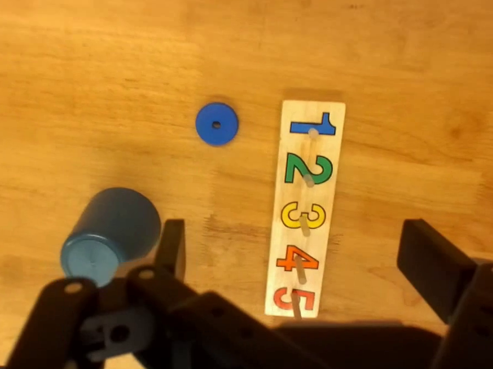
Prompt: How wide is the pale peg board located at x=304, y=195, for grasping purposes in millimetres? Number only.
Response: 56

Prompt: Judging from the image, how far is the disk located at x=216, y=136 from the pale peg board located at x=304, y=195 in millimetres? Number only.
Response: 99

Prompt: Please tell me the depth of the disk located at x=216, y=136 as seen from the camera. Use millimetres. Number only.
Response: 367

